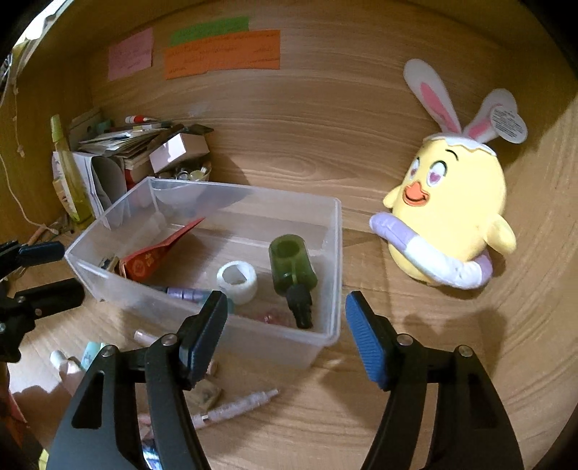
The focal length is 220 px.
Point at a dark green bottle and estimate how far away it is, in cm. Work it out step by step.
Location: (293, 274)
Edge pixels: (275, 289), (315, 275)
Size in pixels = √((315 - 275)² + (289 - 275)²) = 42 px
Real size ≈ 4.0 cm
Depth = focal length · real size / size in pixels = 220 · 4.0 / 42 = 21.0 cm
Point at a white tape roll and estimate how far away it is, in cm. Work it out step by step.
Location: (237, 276)
Edge pixels: (223, 265), (254, 295)
Size in pixels = √((254 - 223)² + (295 - 265)²) = 43 px
Real size ≈ 4.2 cm
Depth = focal length · real size / size in pixels = 220 · 4.2 / 43 = 21.5 cm
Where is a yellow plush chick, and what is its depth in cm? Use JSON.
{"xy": [450, 196], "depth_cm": 16.6}
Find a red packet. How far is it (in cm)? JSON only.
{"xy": [139, 265], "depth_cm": 18.8}
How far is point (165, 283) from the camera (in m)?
0.227
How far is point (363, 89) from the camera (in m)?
0.237
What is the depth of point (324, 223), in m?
0.256
